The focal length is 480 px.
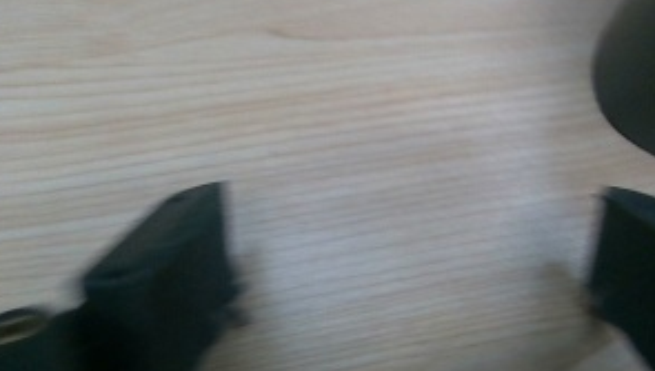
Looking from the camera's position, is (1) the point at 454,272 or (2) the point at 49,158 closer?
(1) the point at 454,272

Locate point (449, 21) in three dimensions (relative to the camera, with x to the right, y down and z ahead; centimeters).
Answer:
(3.5, -4.7, 13.7)

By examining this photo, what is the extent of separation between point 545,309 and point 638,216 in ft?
0.102

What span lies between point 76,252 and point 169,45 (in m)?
0.062

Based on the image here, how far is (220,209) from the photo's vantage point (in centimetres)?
8.9

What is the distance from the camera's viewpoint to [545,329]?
9.4cm

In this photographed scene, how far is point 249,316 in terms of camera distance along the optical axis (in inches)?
3.94

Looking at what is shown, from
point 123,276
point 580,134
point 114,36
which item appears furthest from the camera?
point 114,36

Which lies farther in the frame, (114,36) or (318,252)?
(114,36)

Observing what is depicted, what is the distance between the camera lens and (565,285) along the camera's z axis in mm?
98

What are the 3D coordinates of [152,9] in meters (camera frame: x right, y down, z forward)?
(-0.051, -0.051, 0.146)

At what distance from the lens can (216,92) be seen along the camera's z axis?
0.426ft

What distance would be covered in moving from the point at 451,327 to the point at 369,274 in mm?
20

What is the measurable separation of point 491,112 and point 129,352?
0.319 ft

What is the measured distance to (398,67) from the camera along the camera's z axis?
0.130m

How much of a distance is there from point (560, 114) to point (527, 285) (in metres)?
0.048

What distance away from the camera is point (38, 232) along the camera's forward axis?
11.3 cm

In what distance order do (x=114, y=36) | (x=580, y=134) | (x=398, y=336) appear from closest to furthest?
(x=398, y=336), (x=580, y=134), (x=114, y=36)

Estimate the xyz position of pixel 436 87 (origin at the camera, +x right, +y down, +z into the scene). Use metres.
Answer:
(0.029, -0.026, 0.126)

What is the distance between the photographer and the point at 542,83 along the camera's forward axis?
12.4 cm

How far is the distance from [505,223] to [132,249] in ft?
0.250

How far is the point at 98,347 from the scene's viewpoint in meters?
0.064
